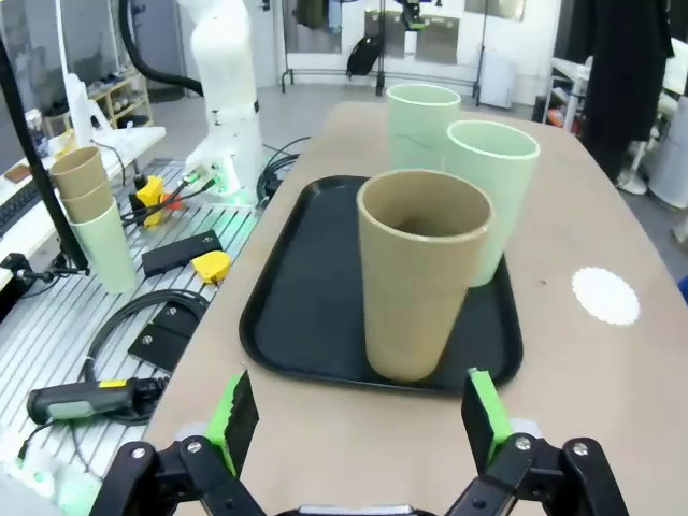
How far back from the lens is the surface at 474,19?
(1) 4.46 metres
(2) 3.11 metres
2

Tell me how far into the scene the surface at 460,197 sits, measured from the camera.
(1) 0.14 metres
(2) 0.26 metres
2

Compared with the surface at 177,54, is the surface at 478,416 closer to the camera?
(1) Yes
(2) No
1

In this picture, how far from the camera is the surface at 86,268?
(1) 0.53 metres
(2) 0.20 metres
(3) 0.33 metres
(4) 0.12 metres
1

